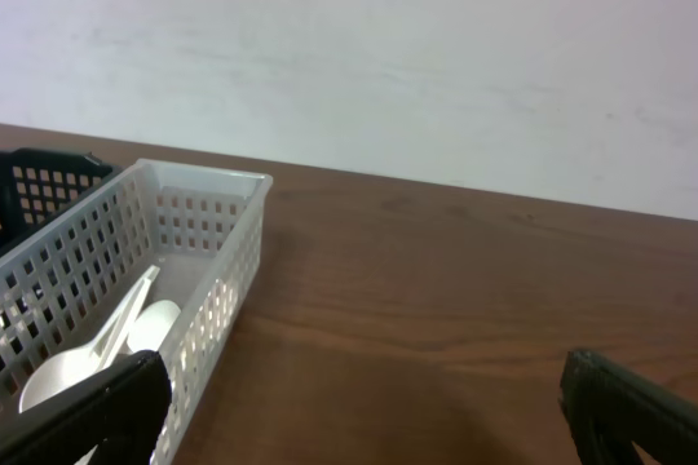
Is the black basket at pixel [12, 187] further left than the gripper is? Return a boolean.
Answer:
True
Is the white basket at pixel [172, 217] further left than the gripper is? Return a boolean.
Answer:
True
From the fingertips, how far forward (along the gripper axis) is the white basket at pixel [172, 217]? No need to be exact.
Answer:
Something like 0.28 m.
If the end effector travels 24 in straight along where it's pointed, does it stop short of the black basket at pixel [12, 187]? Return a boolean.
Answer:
False
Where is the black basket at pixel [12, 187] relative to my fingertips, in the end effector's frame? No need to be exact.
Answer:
The gripper should go 0.30 m left, 0.05 m down and 0.27 m forward.
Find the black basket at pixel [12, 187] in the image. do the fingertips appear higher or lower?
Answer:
The fingertips are lower in the image.
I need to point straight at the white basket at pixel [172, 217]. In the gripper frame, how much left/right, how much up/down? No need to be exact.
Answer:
The in-plane displacement from the gripper axis to the white basket at pixel [172, 217] amounts to 0.17 m left and 0.08 m down.
